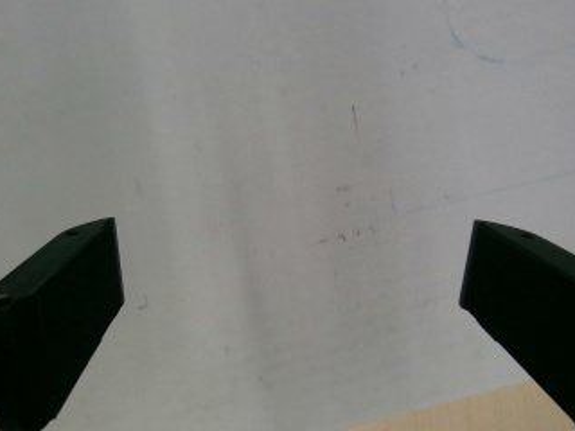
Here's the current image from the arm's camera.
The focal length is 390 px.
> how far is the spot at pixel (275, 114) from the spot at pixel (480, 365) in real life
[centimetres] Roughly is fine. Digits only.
20
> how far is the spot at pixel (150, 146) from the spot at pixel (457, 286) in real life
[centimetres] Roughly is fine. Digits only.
20
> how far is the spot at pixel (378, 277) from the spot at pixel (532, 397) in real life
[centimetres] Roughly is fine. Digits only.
13
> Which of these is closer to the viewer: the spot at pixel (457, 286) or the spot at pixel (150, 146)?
spot at pixel (150, 146)
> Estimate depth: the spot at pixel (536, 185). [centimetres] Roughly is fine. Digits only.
25
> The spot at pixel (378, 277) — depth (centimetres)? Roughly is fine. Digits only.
23
